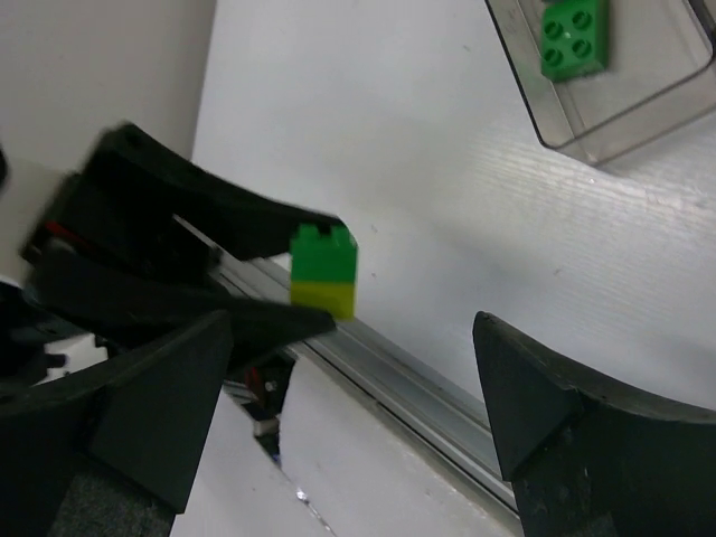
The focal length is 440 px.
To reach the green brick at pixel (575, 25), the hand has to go right.
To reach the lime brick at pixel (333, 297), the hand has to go left.
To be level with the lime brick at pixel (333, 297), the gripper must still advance 0.04 m.
